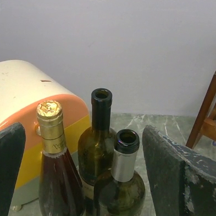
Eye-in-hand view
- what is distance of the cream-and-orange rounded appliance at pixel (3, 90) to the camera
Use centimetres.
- Roughly 39.1 cm from the viewpoint.
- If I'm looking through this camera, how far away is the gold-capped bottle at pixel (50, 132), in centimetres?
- The camera is 26.4 cm from the gold-capped bottle at pixel (50, 132).
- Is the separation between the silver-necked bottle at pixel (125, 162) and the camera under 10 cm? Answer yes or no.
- No.
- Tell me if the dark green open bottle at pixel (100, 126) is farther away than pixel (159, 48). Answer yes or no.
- No.
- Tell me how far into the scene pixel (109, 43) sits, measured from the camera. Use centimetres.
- 60.3 cm.
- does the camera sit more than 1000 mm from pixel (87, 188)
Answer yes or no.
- No.
